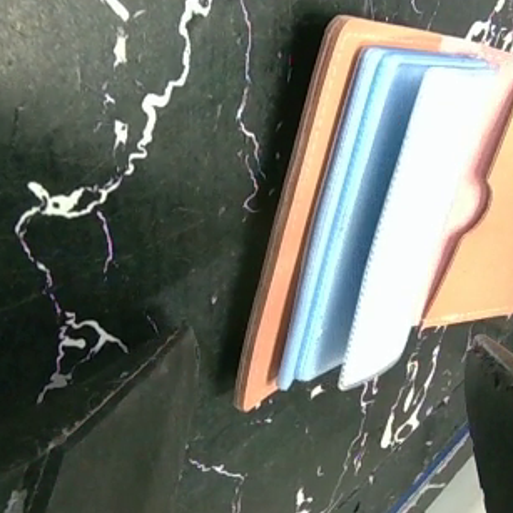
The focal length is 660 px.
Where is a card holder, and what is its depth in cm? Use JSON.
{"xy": [450, 117], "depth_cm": 17.5}
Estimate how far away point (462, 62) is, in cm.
17.1
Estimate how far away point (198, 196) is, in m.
0.138
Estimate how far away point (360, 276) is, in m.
0.180
